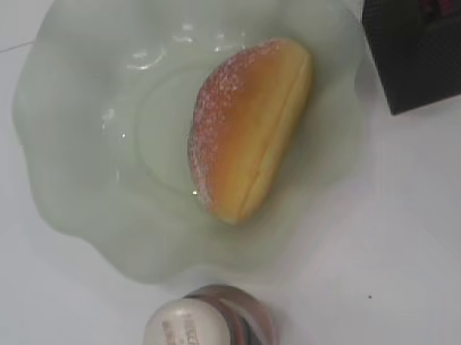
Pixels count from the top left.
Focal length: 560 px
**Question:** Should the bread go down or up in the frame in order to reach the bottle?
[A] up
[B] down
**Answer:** [B] down

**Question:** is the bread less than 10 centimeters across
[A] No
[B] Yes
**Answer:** [B] Yes

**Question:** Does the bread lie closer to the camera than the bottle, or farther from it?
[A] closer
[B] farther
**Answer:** [B] farther

